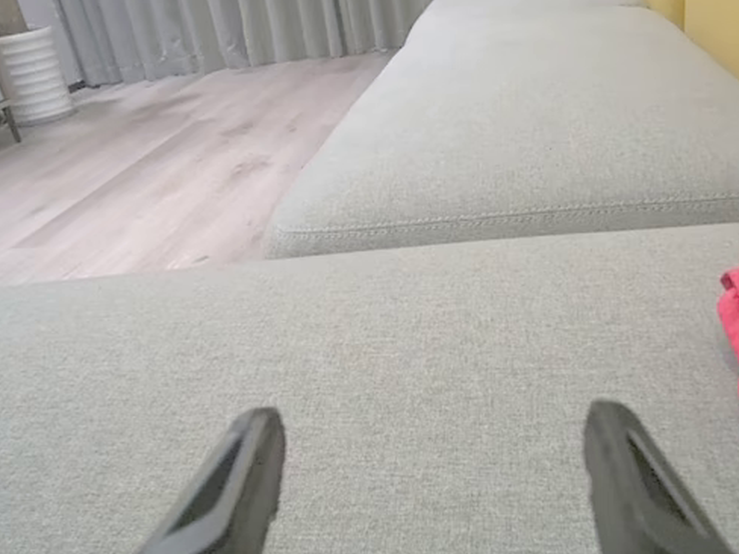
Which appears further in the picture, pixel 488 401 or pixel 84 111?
pixel 84 111

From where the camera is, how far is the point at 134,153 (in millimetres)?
2627

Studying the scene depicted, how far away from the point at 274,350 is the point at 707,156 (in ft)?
1.578

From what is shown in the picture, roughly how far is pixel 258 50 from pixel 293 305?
12.098 ft

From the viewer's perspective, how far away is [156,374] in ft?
1.310

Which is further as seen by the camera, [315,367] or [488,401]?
[315,367]

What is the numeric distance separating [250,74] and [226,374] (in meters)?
3.526

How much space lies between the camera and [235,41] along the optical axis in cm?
393.1

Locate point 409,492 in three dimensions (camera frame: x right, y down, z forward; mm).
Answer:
(16, 85, 287)

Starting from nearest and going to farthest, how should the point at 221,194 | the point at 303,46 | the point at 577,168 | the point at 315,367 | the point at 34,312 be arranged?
the point at 315,367, the point at 34,312, the point at 577,168, the point at 221,194, the point at 303,46

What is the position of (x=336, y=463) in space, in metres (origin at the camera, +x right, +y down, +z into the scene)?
(-0.014, 0.079, 0.309)

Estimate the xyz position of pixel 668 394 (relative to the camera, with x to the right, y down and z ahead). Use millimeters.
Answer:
(131, 51, 315)

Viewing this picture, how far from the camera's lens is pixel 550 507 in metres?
0.268

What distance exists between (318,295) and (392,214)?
25.4 centimetres

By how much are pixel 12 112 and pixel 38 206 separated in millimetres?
1278

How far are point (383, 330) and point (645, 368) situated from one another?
0.139 metres

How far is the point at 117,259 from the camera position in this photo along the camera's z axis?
1.726 metres

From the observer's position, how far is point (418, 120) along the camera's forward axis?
879 millimetres

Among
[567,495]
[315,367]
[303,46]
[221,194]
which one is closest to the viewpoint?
[567,495]

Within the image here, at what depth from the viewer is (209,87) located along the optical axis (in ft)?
11.779

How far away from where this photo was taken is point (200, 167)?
2.315 m

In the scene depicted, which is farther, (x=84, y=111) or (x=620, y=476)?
(x=84, y=111)

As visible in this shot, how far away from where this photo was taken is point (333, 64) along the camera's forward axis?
3.615 meters
